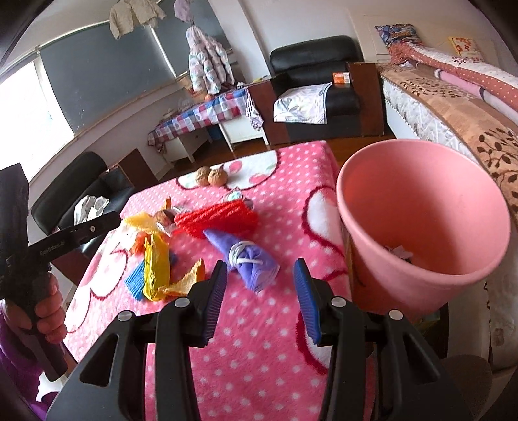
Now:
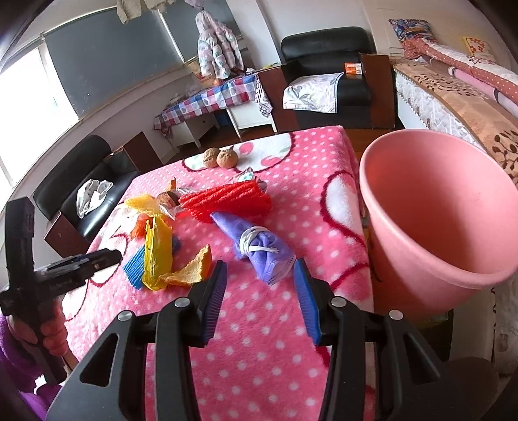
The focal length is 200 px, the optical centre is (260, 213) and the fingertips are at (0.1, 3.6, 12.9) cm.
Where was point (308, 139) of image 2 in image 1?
[292, 156]
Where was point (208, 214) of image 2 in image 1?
[201, 231]
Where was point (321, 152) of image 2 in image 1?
[305, 168]
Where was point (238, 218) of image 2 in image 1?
[228, 234]
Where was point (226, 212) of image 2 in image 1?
[216, 229]
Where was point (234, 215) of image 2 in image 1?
[223, 231]
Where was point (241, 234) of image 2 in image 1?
[230, 248]
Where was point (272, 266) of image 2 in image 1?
[256, 276]
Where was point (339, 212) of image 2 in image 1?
[318, 225]
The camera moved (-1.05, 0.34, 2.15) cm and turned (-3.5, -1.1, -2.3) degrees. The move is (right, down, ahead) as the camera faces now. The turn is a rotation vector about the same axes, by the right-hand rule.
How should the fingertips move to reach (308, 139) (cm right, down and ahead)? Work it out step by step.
Same point in image 1: (292, 156)
Lens distortion: small
Corrected for the turn = (292, 156) rotated by (3.5, 1.1, 2.3) degrees = (299, 144)
Shift in x = 299 - 308 = -9 px, too small to triangulate
Estimated depth ~ 30.0 cm
Right of the camera ~ 7.7 cm
Down from the camera ~ -11.9 cm
Offset = (right, down, depth) - fingertips = (7.7, -11.9, 30.0) - (0.1, 3.6, 12.9) = (7.6, -15.5, 17.1) cm
Would closing now pinch that exact spot? no
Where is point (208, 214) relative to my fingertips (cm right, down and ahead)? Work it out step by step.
Same point in image 1: (201, 231)
Lens distortion: small
Corrected for the turn = (201, 231) rotated by (3.5, 1.1, 2.3) degrees = (205, 216)
Shift in x = 205 - 208 = -3 px, too small to triangulate
Estimated depth ~ 21.3 cm
Right of the camera = (x - centre x) * depth / focal length = (208 - 260) * 21.3 / 200 = -5.5 cm
Down from the camera = (y - centre y) * depth / focal length = (214 - 213) * 21.3 / 200 = 0.1 cm
Offset = (right, down, depth) - fingertips = (-5.5, 0.1, 21.3) - (0.1, 3.6, 12.9) = (-5.6, -3.5, 8.4) cm
Would closing now pinch that exact spot? no
